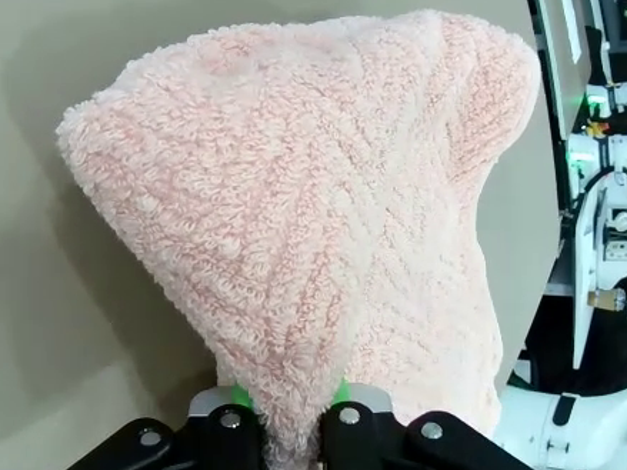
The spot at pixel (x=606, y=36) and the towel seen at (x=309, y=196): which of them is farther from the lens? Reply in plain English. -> Between the spot at pixel (x=606, y=36) and the towel seen at (x=309, y=196), the greater distance from the camera belongs to the spot at pixel (x=606, y=36).
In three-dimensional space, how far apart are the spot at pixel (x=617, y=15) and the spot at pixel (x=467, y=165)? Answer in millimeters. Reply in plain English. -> A string stretched from the spot at pixel (x=617, y=15) to the spot at pixel (x=467, y=165) would measure 4233 millimeters.
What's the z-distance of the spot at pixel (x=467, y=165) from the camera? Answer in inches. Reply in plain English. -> Relative to the camera, the spot at pixel (x=467, y=165) sits at a depth of 7.5 inches.
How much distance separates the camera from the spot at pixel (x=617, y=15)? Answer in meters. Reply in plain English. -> The spot at pixel (x=617, y=15) is at a depth of 3.306 meters.
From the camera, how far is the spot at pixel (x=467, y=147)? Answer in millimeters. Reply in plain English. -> The estimated depth of the spot at pixel (x=467, y=147) from the camera is 187 millimeters.
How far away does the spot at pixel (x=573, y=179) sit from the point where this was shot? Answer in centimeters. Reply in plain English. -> The spot at pixel (x=573, y=179) sits 155.9 centimeters from the camera.
